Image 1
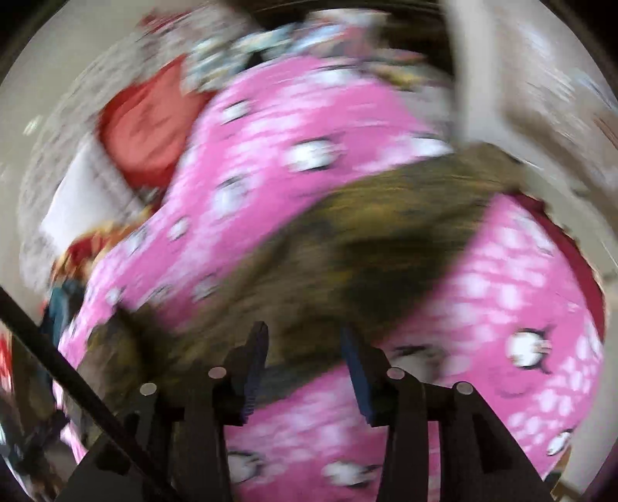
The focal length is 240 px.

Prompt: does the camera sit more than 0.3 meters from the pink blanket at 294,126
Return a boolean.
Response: False

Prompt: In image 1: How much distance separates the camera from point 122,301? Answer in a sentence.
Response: Along the camera's viewing axis, point 122,301 is 0.320 meters out.

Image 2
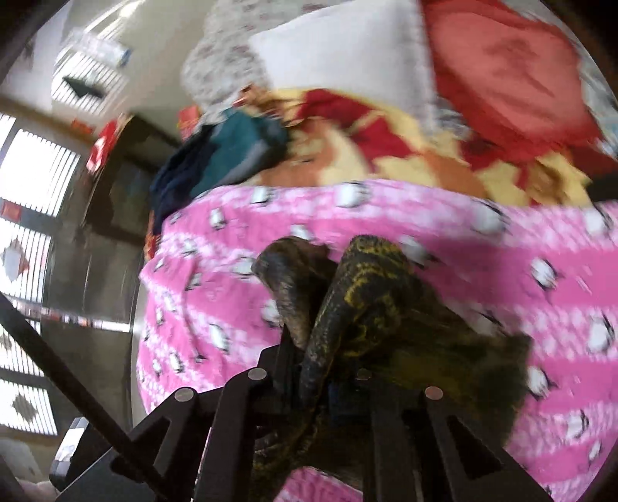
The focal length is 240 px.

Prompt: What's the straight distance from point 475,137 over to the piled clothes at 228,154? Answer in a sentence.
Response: The actual distance between point 475,137 and the piled clothes at 228,154 is close to 0.542 meters.

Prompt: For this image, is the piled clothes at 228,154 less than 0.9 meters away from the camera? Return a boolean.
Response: True

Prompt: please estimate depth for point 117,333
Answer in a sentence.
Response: From the lens, point 117,333 is about 1.738 meters away.

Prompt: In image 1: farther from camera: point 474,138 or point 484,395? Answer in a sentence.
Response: For point 474,138 versus point 484,395, the deeper object is point 474,138.

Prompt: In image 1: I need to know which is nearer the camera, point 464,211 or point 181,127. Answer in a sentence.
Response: Between point 464,211 and point 181,127, the one more in the foreground is point 464,211.

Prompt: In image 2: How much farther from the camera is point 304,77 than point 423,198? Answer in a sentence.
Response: Seen from the camera, point 304,77 lies further off than point 423,198 by about 0.138 meters.

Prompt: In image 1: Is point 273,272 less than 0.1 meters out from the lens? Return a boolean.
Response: False

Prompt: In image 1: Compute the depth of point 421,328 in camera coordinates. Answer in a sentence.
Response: From where the picture was taken, point 421,328 is about 0.163 meters away.

